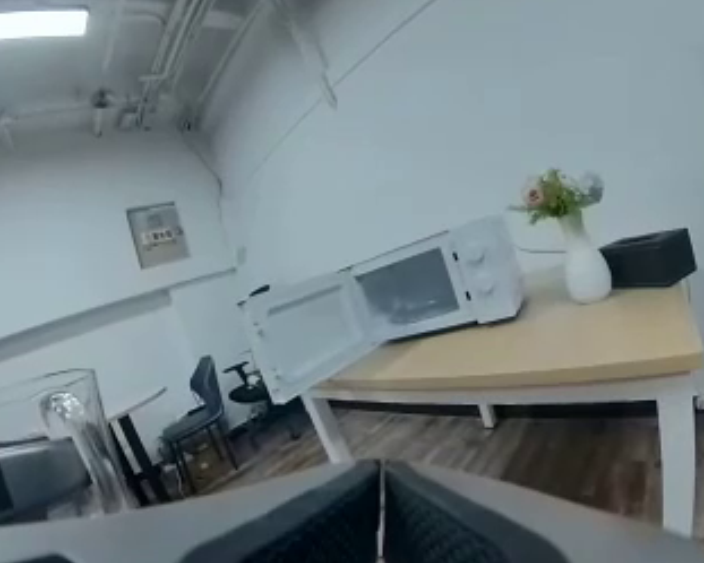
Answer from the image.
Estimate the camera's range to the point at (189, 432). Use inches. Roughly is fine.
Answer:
Around 92 inches.
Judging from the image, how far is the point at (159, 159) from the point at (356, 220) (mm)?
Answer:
They're about 2330 millimetres apart.
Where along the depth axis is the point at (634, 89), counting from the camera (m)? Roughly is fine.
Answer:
Roughly 0.94 metres.
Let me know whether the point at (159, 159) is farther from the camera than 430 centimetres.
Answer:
Nope.
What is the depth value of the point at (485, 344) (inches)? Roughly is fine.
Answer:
About 27 inches.
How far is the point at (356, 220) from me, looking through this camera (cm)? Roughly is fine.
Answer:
The depth is 214 centimetres.
